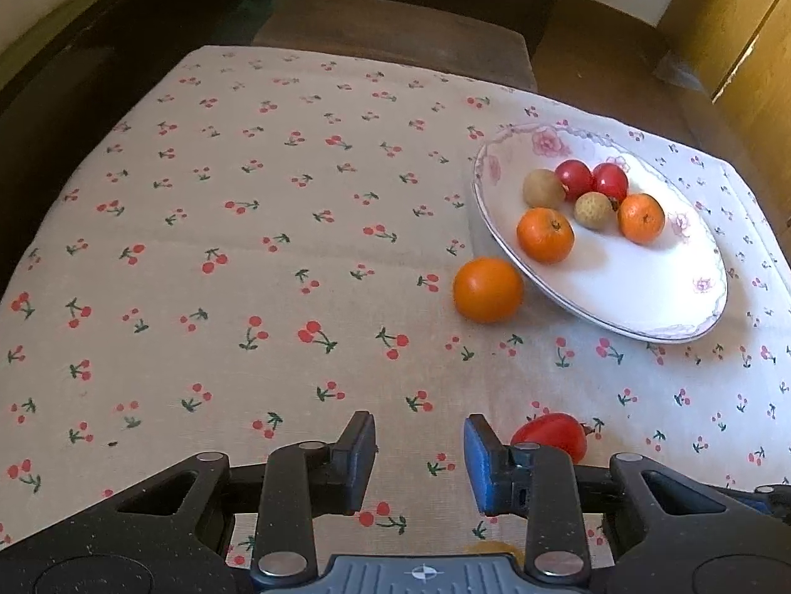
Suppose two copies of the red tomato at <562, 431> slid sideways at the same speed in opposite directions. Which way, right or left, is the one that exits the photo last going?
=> left
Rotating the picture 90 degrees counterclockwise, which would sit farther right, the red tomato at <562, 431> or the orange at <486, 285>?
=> the red tomato
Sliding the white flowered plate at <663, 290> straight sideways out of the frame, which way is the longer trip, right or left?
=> left
